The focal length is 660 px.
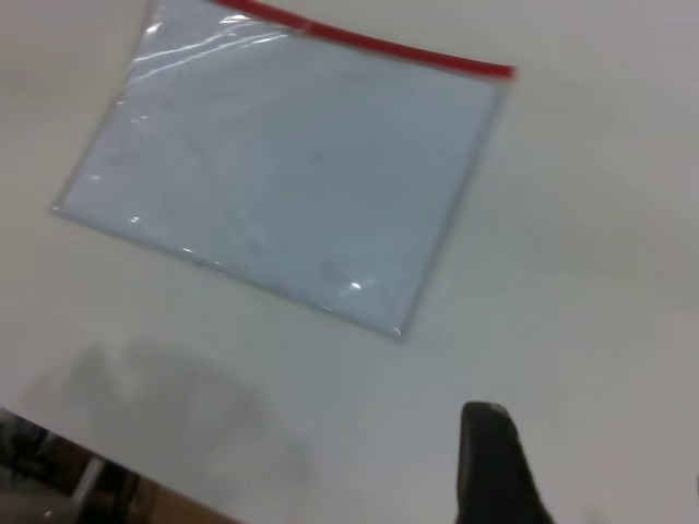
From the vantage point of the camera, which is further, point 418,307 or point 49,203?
point 49,203

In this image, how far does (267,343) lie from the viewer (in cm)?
48.1

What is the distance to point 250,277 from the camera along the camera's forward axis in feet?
1.636

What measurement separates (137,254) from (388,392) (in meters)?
0.228

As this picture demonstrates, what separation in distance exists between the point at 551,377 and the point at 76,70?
0.484 meters

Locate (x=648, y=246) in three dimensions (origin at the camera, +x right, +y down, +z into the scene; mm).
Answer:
(206, -15, 453)

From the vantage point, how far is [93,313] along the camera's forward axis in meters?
0.516

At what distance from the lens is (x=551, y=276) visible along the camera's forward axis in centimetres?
45.8

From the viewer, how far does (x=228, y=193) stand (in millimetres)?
529

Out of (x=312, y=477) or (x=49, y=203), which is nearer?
(x=312, y=477)

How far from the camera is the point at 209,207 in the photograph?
528 millimetres

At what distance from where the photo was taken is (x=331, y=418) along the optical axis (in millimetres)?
453

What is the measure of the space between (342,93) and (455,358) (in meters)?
0.237

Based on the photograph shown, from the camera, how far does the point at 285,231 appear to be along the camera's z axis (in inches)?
19.97

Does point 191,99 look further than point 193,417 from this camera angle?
Yes

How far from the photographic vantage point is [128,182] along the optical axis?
552 mm

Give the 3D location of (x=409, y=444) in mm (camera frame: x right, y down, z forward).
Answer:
(43, 116, 437)

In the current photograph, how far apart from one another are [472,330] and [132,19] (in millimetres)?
425

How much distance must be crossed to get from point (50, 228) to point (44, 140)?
8.9cm

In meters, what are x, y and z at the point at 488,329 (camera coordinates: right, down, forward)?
(0.099, 0.042, 0.454)

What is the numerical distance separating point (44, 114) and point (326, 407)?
37.2cm
